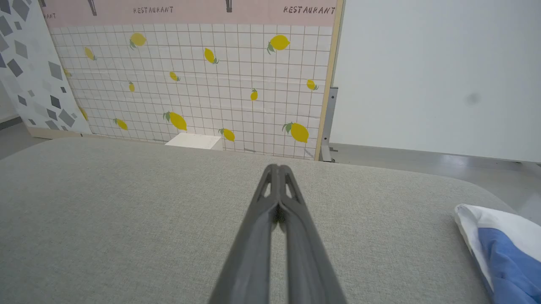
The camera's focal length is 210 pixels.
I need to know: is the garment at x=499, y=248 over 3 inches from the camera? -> yep
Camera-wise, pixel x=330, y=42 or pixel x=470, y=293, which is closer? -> pixel x=470, y=293
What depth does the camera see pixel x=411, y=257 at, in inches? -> 9.7 inches
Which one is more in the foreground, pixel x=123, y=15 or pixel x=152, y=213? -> pixel x=152, y=213
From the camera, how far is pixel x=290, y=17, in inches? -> 29.2 inches
